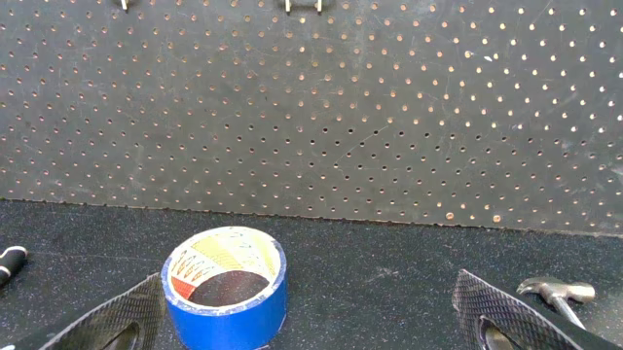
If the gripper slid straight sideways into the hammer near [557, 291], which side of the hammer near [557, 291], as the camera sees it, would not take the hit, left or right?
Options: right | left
right
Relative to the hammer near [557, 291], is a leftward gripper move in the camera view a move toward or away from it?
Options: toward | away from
away from
